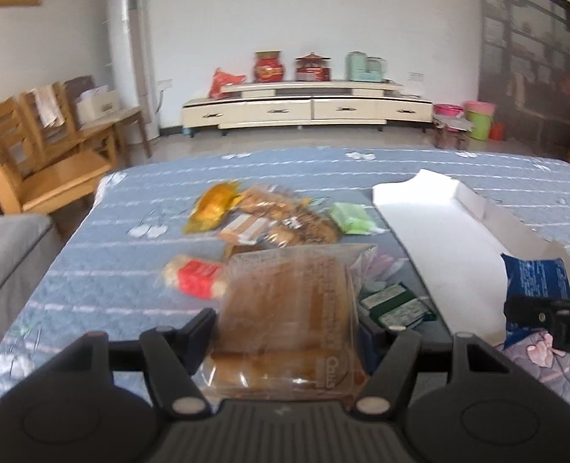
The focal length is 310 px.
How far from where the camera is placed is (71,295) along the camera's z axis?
1.027 feet

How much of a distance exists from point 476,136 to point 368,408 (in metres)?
3.286

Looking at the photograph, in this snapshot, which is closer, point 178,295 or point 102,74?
point 178,295

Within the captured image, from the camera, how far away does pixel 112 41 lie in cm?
205.2

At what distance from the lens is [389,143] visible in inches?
94.33

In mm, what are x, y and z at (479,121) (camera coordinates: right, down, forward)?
(1873, -1083, 2481)

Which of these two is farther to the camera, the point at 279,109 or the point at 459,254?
the point at 279,109

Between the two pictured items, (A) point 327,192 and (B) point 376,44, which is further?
(B) point 376,44

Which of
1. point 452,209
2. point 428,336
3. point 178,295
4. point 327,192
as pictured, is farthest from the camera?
point 327,192

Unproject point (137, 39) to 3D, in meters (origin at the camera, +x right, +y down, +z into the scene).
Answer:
(-1.280, -1.700, 2.155)

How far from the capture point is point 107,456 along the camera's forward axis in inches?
1.52

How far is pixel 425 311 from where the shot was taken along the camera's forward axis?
0.842ft

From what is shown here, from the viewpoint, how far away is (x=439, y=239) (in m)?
0.380

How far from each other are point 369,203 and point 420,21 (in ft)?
9.426

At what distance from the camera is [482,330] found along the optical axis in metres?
0.249

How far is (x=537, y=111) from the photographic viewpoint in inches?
93.84

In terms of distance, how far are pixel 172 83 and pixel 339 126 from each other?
5.259ft

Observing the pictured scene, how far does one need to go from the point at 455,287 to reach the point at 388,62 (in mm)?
2846

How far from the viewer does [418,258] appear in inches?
13.66

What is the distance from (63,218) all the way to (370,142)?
220.8cm

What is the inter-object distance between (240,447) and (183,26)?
3.084m

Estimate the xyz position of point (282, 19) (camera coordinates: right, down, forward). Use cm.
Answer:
(-1.8, -186.4, 231.3)

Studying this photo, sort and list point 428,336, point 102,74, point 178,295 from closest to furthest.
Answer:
point 428,336, point 178,295, point 102,74
